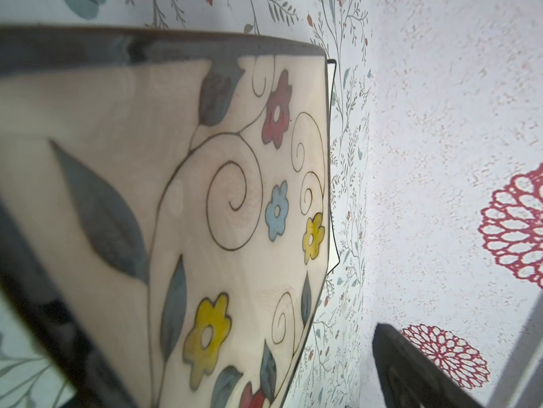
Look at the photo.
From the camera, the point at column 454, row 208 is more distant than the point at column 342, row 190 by 6.6 centimetres.
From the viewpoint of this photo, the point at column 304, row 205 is 20.7 centimetres away.
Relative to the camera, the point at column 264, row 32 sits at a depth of 16.8 centimetres.
